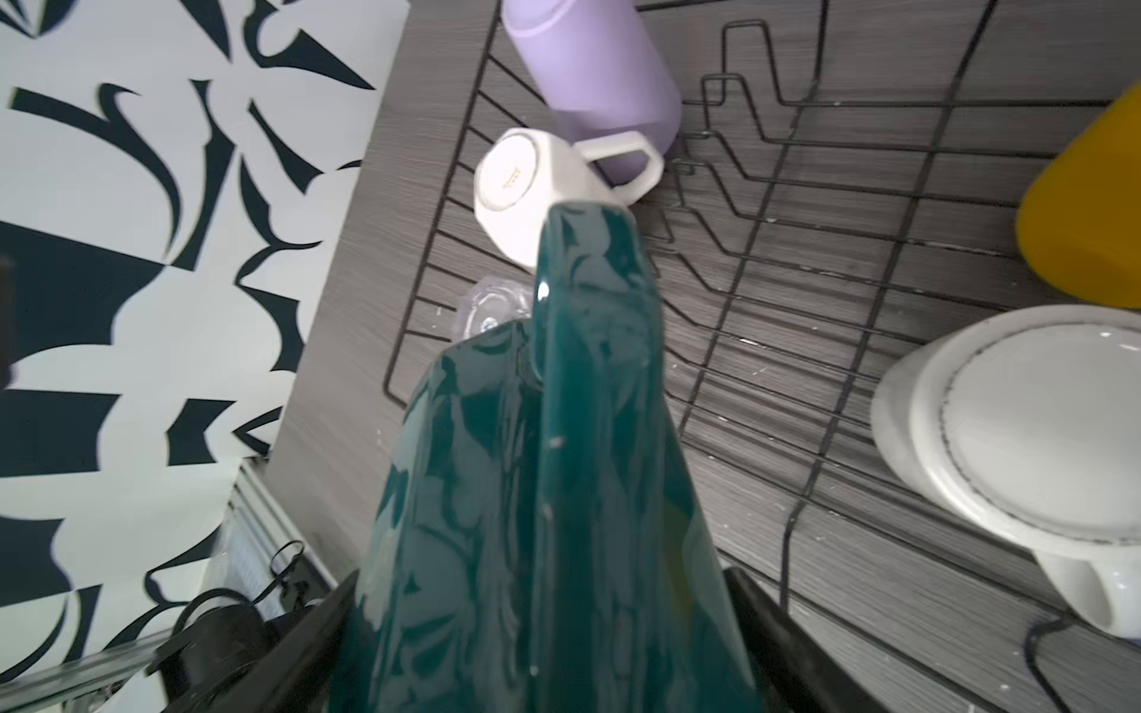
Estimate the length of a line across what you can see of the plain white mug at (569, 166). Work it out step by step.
Physical size ≈ 10.5 cm
Endpoints: (481, 226), (621, 132)
Size in the image = sqrt((621 - 481)^2 + (226 - 132)^2) = 169 px
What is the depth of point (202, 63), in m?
0.44
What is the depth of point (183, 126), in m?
0.44
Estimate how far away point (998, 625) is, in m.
0.21
